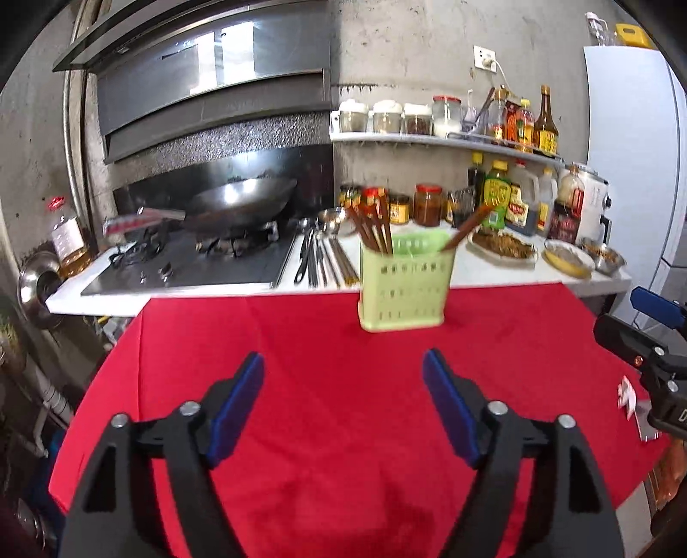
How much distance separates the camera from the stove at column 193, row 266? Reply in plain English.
It's 0.606 metres away.
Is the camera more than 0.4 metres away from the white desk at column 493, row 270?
Yes.
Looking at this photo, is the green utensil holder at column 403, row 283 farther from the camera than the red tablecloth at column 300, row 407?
Yes.
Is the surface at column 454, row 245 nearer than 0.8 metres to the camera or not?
Yes.
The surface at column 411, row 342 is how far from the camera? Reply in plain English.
It's roughly 0.385 metres from the lens.
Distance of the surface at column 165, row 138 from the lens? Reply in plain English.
0.637 metres from the camera.
